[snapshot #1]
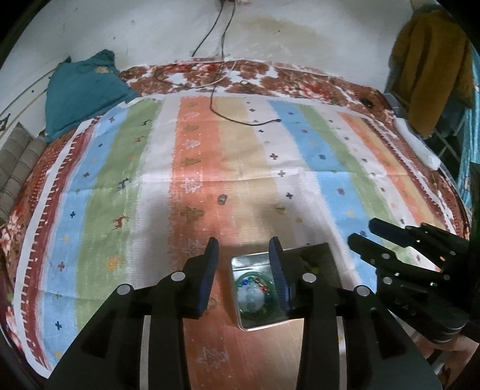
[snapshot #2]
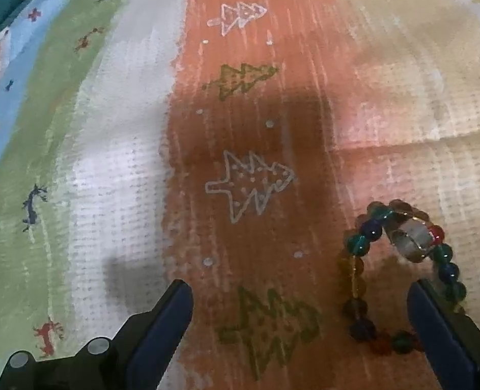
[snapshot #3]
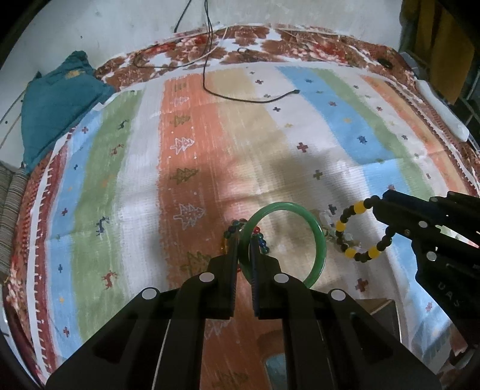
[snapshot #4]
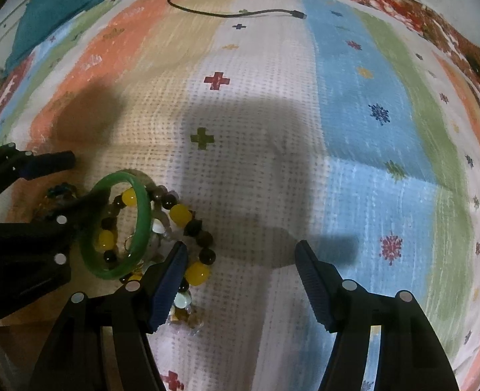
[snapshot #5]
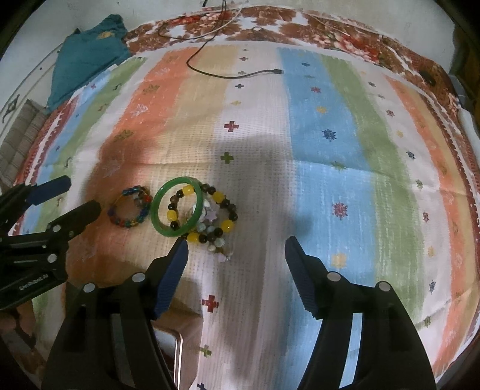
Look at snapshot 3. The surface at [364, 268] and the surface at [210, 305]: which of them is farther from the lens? the surface at [364, 268]
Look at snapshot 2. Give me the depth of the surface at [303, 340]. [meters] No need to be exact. 0.11 m
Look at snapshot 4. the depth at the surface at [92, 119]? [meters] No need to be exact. 0.14 m
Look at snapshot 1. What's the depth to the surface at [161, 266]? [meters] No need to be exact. 0.24 m
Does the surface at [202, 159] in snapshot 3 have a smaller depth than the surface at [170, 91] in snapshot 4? nope
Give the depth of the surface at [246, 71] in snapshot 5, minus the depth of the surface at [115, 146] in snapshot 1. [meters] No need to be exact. -0.07 m
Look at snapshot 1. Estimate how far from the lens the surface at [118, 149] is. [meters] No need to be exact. 0.38 m
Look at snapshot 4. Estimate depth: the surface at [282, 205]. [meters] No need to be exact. 0.12 m
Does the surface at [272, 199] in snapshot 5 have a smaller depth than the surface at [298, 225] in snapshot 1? yep
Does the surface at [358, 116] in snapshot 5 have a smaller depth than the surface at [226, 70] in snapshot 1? yep
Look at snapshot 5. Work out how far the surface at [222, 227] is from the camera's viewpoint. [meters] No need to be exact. 0.19 m
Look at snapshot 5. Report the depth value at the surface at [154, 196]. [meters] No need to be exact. 0.22 m
